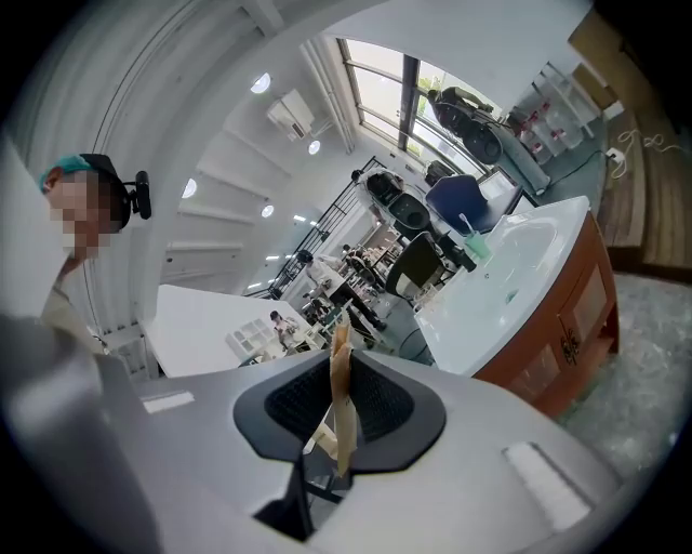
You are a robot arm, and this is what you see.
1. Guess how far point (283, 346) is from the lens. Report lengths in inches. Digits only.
107.1
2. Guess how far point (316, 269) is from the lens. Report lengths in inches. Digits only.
90.8
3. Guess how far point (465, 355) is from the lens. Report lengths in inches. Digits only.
12.1
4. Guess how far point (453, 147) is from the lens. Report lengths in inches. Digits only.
114.8
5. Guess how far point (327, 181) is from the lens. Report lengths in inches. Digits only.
225.7
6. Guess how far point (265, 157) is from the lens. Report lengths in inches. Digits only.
165.9
